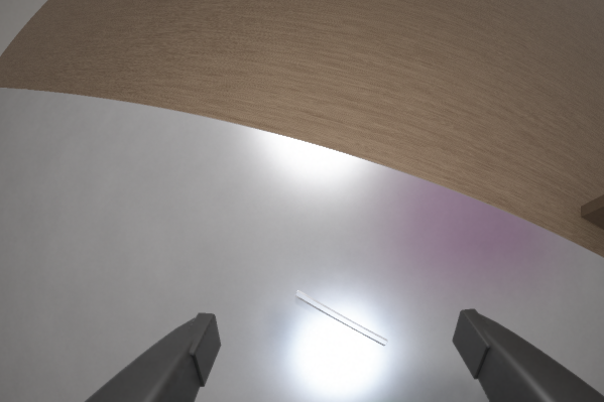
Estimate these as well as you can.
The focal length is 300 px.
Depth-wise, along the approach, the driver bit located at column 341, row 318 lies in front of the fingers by eight centimetres.
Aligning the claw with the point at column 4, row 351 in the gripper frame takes thirty-nine centimetres left and fourteen centimetres down.
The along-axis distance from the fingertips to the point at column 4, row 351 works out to five centimetres.
